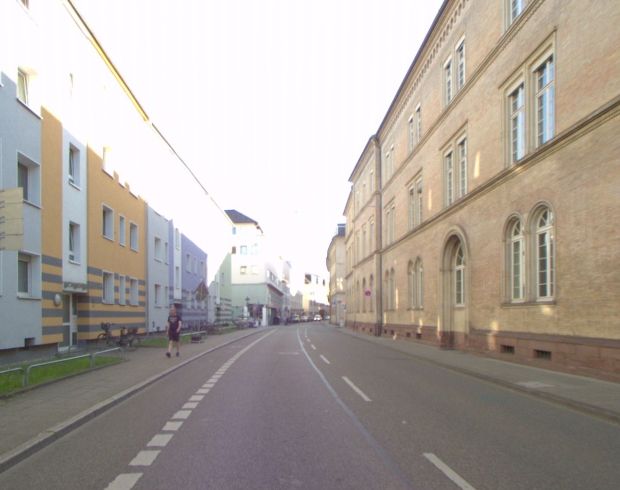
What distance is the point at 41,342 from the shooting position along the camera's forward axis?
40.3 feet

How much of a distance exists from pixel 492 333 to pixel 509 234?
3.28 metres

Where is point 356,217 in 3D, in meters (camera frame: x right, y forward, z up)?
(3.91, 41.86, 2.28)

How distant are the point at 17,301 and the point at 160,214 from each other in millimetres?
15560

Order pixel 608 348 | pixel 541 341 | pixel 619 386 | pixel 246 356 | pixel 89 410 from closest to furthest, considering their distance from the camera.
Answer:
pixel 89 410 < pixel 619 386 < pixel 608 348 < pixel 541 341 < pixel 246 356

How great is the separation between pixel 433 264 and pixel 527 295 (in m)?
8.27

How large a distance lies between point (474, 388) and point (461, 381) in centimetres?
116

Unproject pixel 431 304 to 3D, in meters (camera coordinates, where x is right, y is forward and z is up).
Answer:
(5.60, 21.56, -2.91)

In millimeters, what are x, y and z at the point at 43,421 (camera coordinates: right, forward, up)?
(-4054, 5967, -2637)

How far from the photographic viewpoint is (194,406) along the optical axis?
7.56 metres

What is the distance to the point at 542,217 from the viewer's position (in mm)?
13357

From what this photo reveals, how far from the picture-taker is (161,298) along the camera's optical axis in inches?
1014

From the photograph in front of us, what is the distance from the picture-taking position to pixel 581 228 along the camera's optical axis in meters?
11.4

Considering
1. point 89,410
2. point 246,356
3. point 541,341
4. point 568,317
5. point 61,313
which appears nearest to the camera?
point 89,410

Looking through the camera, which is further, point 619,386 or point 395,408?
point 619,386

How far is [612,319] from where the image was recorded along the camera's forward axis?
10.2 meters

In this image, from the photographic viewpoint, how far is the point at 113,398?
312 inches

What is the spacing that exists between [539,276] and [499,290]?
191 cm

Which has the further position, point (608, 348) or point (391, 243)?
point (391, 243)

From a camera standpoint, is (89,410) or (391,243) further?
(391,243)

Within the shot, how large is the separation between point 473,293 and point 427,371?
4.55 metres

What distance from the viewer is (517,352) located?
1359 cm

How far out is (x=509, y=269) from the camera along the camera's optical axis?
14784mm
